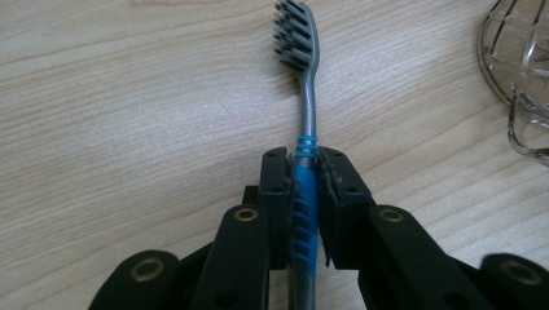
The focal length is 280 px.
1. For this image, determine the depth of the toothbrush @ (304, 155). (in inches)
about 3.6 in
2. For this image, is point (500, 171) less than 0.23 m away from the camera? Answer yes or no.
yes
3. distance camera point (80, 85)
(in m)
about 0.119 m
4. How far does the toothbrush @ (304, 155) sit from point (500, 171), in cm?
about 8.8 cm
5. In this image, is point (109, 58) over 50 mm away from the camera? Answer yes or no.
yes
